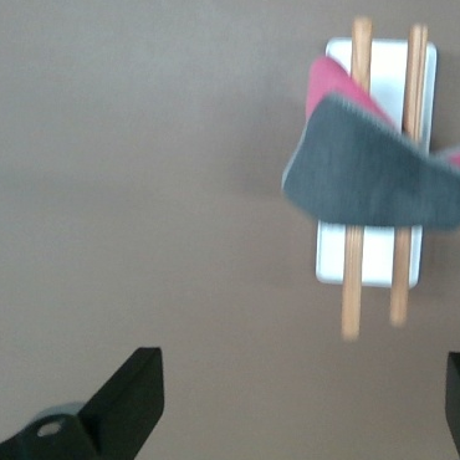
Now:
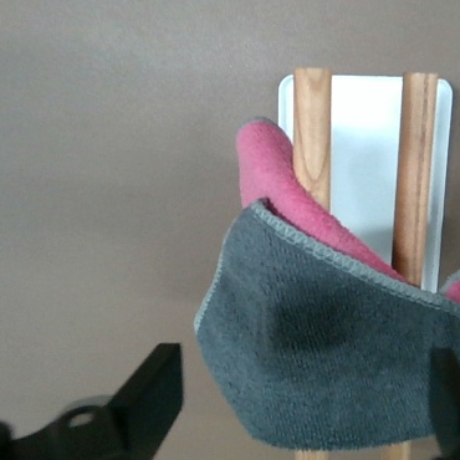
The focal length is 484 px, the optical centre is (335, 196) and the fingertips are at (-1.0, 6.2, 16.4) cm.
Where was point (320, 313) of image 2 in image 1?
[365, 152]
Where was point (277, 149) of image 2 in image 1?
[340, 67]
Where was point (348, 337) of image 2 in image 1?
[380, 167]
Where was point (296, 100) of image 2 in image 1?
[354, 37]
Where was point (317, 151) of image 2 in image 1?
[364, 65]
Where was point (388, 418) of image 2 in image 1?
[400, 213]
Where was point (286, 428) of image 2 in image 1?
[344, 214]
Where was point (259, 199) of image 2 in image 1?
[333, 88]
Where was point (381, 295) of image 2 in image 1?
[397, 146]
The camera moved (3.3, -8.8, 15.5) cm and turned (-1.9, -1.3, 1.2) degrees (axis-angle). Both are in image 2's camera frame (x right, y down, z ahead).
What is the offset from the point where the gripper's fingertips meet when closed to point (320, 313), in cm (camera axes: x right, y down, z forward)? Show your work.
In image 1: (365, 152)
Lens distortion: small
Without the rotation = (365, 152) rotated by (1.9, 1.3, -1.2) degrees = (375, 135)
Disparity in y = 135 - 313 = -178 px
Pixels from centre = 135 - 196 = -61 px
Depth = (focal length × move down - pixels from centre × move ahead) / disparity = (484 × (-8.8) - (-61) × 15.5) / (-178) = (-4259.2 - (-945.5)) / (-178) = -3313.7 / (-178) = 18.6 cm
Right of the camera = (x - centre x) × depth / focal length = (320 - 335) × 18.6 / 484 = -0.6 cm
Down from the camera = (y - centre y) × depth / focal length = (313 - 196) × 18.6 / 484 = 4.5 cm
From the fingertips = (right, down, depth) - fingertips = (-0.6, 4.5, 18.6) - (-1.0, 6.2, 16.4) = (0.4, -1.7, 2.2) cm
Between the fingers? no
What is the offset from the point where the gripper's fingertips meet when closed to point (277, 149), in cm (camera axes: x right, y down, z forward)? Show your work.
In image 1: (340, 67)
Lens distortion: small
Without the rotation = (340, 67) rotated by (1.9, 1.3, -1.2) degrees = (348, 49)
Disparity in y = 49 - 149 = -100 px
Pixels from centre = 49 - 196 = -147 px
Depth = (focal length × move down - pixels from centre × move ahead) / disparity = (484 × (-8.8) - (-147) × 15.5) / (-100) = (-4259.2 - (-2278.5)) / (-100) = -1980.7 / (-100) = 19.8 cm
Right of the camera = (x - centre x) × depth / focal length = (277 - 335) × 19.8 / 484 = -2.4 cm
Down from the camera = (y - centre y) × depth / focal length = (149 - 196) × 19.8 / 484 = -1.9 cm
From the fingertips = (right, down, depth) - fingertips = (-2.4, -1.9, 19.8) - (-1.0, 6.2, 16.4) = (-1.4, -8.1, 3.4) cm
Between the fingers? no
